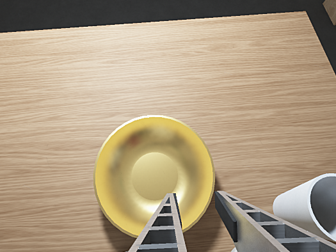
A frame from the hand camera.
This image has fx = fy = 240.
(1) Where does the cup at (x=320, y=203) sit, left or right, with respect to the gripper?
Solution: Right.
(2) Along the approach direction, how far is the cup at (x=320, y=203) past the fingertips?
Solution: About 19.3 centimetres.
